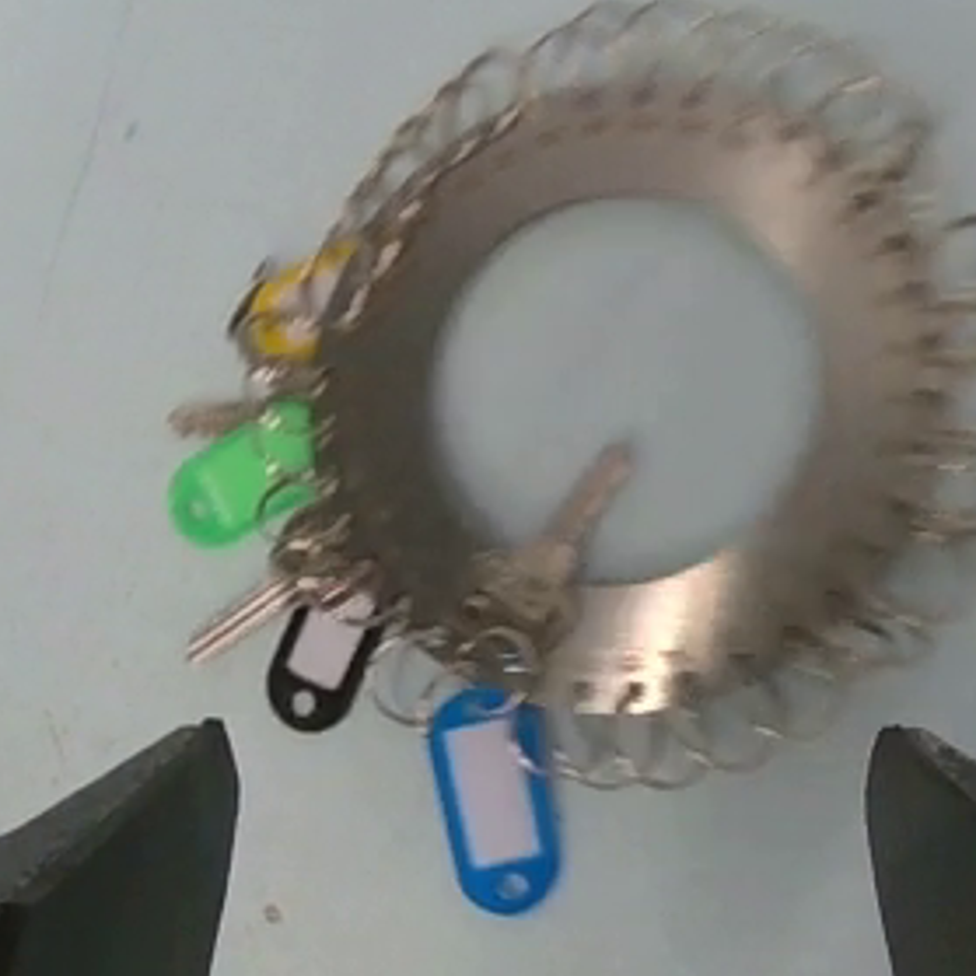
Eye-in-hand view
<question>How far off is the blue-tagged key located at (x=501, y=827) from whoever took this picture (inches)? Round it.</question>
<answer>12 in from the camera.</answer>
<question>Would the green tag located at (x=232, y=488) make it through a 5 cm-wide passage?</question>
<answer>Yes</answer>
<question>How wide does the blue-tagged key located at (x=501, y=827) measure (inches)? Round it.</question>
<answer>Approximately 1 in.</answer>
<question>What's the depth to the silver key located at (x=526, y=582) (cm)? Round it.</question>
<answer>About 31 cm.</answer>
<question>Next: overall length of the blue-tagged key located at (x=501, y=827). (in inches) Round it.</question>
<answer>About 2 in, I think.</answer>
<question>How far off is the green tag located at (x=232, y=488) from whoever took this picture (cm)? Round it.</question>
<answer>It's about 33 cm away.</answer>
